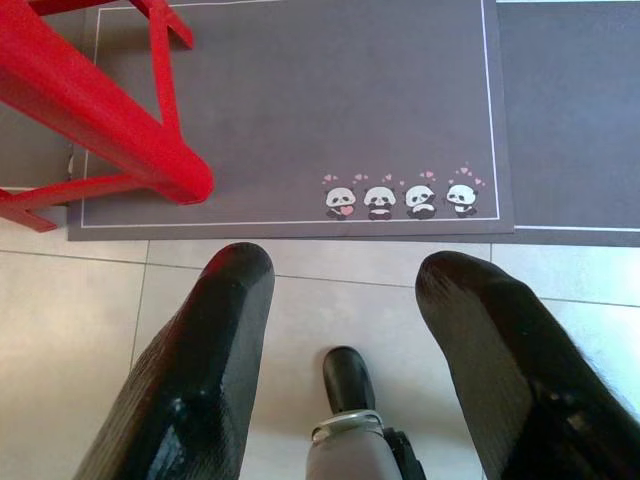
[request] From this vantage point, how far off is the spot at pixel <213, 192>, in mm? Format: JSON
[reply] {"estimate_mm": 708}
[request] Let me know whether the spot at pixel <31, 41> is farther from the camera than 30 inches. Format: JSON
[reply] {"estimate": false}
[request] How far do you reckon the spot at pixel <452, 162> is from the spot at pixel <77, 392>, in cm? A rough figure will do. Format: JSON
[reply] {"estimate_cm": 75}
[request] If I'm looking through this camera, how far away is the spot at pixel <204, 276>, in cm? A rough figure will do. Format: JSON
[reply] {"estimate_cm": 9}
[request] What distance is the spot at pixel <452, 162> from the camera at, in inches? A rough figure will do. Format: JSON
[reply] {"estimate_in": 27}
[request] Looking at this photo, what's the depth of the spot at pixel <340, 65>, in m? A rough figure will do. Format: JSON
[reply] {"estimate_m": 0.72}
